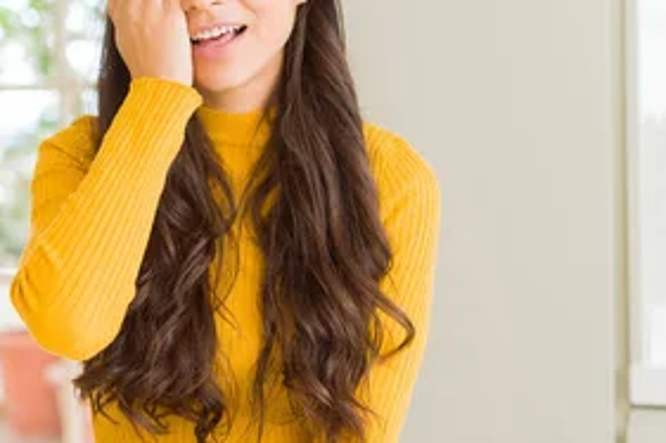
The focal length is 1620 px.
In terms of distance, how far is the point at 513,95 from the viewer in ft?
7.73

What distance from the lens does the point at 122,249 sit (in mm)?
1525

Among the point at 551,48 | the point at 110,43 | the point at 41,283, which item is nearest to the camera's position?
the point at 41,283

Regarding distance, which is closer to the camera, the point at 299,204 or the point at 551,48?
the point at 299,204

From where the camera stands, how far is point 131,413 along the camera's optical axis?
165 cm

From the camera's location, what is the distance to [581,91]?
232 cm

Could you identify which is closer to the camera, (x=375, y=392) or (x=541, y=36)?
(x=375, y=392)

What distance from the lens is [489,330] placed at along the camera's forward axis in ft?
7.80

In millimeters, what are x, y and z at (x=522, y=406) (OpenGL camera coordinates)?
(279, -272, -2368)

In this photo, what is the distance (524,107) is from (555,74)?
2.6 inches

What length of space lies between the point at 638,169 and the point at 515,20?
281 millimetres

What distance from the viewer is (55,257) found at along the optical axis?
59.2 inches

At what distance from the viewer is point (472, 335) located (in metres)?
2.39

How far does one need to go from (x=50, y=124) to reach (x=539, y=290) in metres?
7.23

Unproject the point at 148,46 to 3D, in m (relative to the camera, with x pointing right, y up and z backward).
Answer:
(-0.18, 0.17, -1.61)

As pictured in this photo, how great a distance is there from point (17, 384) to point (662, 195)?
7.25 m

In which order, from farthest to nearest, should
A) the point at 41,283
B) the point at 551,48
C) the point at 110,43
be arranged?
the point at 551,48 → the point at 110,43 → the point at 41,283

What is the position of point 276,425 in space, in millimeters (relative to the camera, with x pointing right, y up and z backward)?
(-58, -209, -1661)

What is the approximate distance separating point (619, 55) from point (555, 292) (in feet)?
1.17

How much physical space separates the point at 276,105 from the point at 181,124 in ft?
0.64

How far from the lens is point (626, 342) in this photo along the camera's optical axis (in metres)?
2.35

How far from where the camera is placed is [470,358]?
7.84ft

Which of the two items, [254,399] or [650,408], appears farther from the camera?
[650,408]
